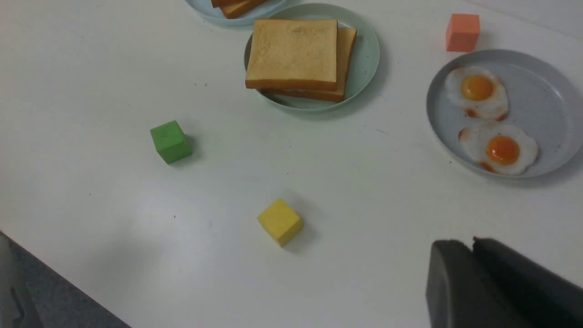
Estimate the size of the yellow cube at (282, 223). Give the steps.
Actual size: about 4.4 cm
Edge pixels: (268, 208), (294, 236)
Size in pixels = sqrt((294 - 268)^2 + (236 - 208)^2) = 38 px
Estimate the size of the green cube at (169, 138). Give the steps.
Actual size: about 4.8 cm
Edge pixels: (163, 124), (178, 160)
Size in pixels = sqrt((178 - 163)^2 + (160 - 124)^2) = 39 px
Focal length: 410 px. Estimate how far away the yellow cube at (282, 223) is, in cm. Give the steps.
Depth = focal length * actual size / size in pixels = 410 * 4.4 / 38 = 47.5 cm
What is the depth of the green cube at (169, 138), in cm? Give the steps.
Depth = focal length * actual size / size in pixels = 410 * 4.8 / 39 = 50.5 cm
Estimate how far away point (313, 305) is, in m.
0.45
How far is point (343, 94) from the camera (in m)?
0.54
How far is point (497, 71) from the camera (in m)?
0.55
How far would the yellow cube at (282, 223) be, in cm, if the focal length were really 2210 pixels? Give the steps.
Depth = focal length * actual size / size in pixels = 2210 * 4.4 / 38 = 255.9 cm
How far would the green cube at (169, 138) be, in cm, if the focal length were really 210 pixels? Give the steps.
Depth = focal length * actual size / size in pixels = 210 * 4.8 / 39 = 25.8 cm
